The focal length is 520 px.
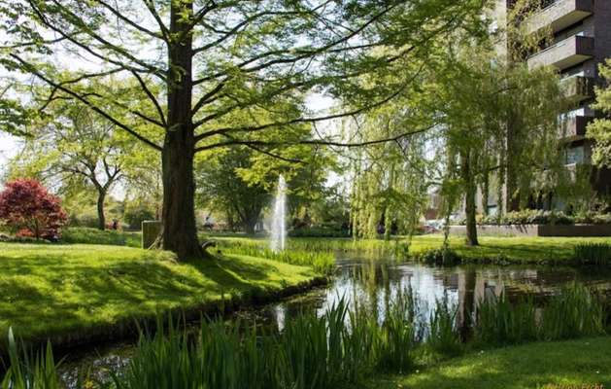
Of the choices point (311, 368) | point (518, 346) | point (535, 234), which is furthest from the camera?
point (535, 234)

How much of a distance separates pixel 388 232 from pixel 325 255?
8.26 feet

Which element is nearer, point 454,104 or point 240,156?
point 454,104

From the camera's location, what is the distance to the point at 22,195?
20.5m

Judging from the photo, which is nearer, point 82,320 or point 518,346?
point 518,346

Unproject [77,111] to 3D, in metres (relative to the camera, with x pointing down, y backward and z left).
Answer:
(-1.99, -12.43, 5.48)

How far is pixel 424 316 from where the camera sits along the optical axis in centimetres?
926

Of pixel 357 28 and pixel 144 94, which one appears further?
pixel 144 94

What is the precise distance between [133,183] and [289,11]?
29.7 metres

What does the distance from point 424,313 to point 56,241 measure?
17568 millimetres

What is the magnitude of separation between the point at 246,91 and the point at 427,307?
589 centimetres

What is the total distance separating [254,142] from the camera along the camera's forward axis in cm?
1370

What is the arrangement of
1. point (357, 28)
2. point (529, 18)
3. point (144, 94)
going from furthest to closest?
point (529, 18) → point (144, 94) → point (357, 28)

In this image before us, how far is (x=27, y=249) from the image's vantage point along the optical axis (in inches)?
571

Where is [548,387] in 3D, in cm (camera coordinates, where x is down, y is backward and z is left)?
(165, -442, -207)

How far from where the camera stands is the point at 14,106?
8938 millimetres

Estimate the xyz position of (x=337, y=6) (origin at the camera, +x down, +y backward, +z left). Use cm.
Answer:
(-373, -1029, -64)

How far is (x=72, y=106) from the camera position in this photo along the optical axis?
1218 centimetres

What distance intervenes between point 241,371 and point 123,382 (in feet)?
3.19

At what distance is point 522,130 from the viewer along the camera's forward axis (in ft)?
65.7

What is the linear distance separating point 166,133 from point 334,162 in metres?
4.66

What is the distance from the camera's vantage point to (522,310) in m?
6.96

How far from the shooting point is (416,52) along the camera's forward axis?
36.7ft
